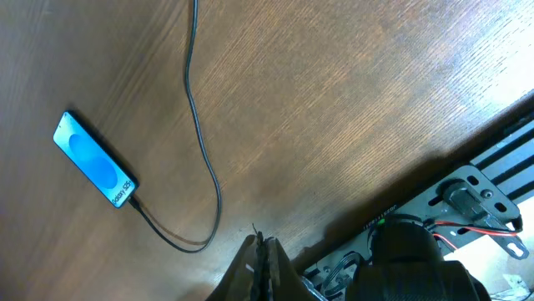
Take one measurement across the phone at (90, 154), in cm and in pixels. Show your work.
Actual size ≈ 15.9 cm
Opposite edges: (59, 121), (129, 196)
Apparent size = √((129 - 59)² + (196 - 121)²) = 103 px
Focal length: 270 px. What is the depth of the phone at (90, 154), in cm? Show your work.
Depth = focal length · actual size / apparent size = 270 · 15.9 / 103 = 41.7 cm
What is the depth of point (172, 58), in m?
0.33
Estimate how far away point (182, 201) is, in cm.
40.1
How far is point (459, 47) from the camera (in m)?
0.24
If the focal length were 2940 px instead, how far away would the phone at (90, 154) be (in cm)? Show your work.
Depth = focal length · actual size / apparent size = 2940 · 15.9 / 103 = 453.8 cm
